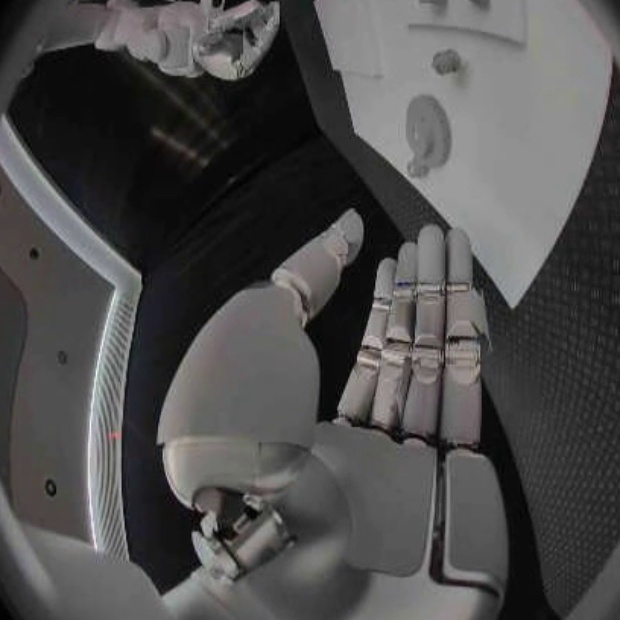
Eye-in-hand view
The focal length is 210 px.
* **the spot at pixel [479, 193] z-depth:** 5.0 inches
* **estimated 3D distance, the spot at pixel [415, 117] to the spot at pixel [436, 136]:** 1.1 inches
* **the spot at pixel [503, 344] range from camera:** 6.3 inches
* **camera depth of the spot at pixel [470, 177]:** 5.1 inches
